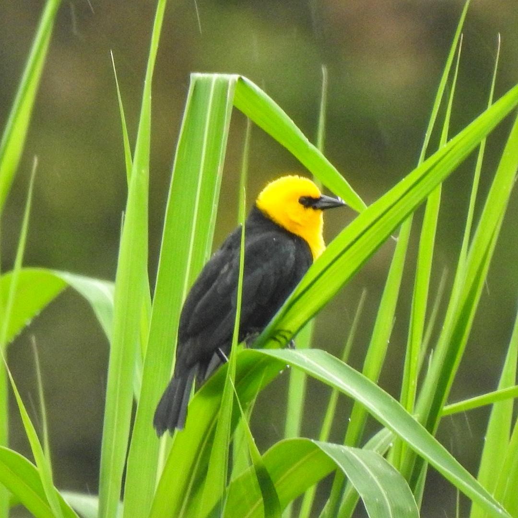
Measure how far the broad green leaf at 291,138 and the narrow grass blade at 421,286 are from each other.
0.114m
